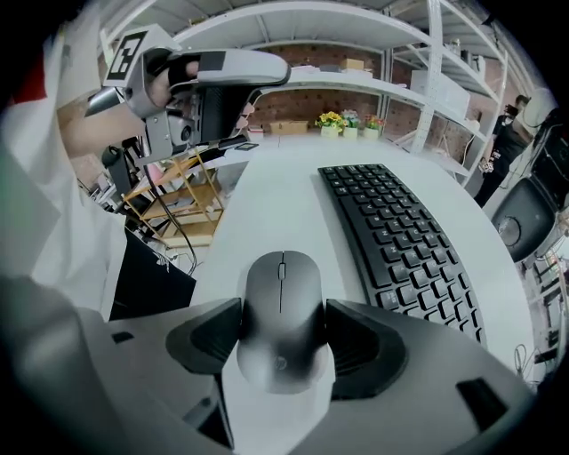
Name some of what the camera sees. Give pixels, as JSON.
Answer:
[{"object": "keyboard", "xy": [401, 240]}, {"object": "white desk", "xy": [266, 192]}]

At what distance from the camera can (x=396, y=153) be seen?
0.656 meters

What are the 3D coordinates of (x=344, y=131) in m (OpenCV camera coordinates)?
(0.436, -0.721, 0.783)

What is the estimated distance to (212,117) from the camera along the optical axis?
11.0 cm

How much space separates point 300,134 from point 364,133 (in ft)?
1.690

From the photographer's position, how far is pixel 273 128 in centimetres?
89.0

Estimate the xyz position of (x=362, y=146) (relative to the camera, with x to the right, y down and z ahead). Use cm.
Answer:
(50.1, -55.0, 69.9)

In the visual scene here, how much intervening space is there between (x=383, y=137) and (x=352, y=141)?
1.586 feet

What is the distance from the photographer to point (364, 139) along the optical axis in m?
0.781

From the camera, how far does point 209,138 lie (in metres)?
0.125

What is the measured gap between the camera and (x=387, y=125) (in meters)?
0.954

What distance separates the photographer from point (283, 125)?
2.813 ft

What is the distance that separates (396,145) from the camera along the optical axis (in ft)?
2.481
